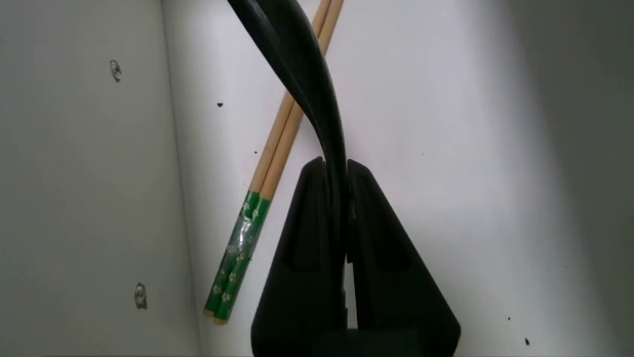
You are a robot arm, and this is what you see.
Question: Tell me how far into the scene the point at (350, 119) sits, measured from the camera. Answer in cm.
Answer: Its depth is about 20.5 cm.

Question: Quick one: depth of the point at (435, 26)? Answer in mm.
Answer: Its depth is about 215 mm.

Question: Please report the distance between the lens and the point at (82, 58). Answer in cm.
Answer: Roughly 12.4 cm.

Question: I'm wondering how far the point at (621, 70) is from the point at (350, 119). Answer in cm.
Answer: About 17.2 cm apart.

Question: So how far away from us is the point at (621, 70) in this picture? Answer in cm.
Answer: Somewhere near 20.7 cm.

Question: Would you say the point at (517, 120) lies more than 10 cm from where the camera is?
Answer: yes

